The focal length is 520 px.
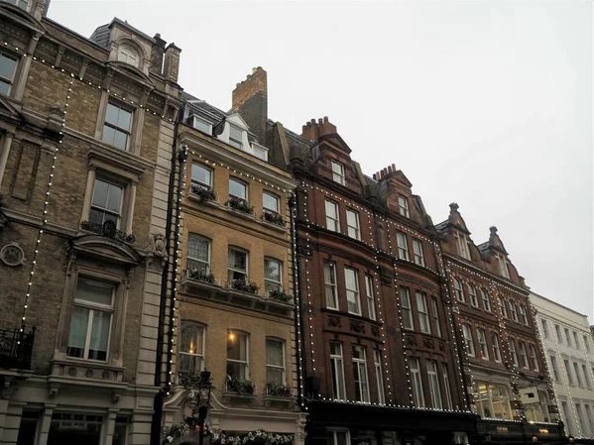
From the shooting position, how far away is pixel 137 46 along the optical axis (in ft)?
67.6

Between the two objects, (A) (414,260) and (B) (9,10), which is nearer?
(B) (9,10)

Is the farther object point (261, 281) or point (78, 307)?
point (261, 281)

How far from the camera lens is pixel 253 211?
74.2ft

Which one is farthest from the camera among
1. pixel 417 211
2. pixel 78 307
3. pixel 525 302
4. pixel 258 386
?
pixel 525 302

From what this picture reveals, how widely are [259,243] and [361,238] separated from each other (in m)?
7.74

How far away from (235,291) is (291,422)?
5463mm

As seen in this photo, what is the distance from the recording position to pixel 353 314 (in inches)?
984

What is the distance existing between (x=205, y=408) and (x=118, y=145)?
10.1m

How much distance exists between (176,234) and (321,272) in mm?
8147

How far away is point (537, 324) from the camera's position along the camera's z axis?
4183 cm

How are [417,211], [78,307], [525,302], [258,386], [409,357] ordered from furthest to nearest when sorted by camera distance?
1. [525,302]
2. [417,211]
3. [409,357]
4. [258,386]
5. [78,307]

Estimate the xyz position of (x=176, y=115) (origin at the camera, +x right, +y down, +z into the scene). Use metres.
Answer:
(-4.92, -4.35, 21.07)

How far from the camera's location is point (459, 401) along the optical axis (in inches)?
1159

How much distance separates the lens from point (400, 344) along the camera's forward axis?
27224 mm

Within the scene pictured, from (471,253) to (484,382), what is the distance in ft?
32.2

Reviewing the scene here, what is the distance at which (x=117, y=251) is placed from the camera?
16.9 metres

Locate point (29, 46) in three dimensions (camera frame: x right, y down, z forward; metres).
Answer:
(-8.94, -5.89, 17.30)

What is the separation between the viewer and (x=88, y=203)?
17072 mm

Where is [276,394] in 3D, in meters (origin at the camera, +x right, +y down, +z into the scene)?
(-0.80, 6.61, 19.84)

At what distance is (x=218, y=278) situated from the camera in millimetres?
20060

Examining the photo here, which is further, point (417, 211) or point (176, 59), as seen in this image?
point (417, 211)

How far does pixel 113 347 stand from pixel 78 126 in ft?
25.0
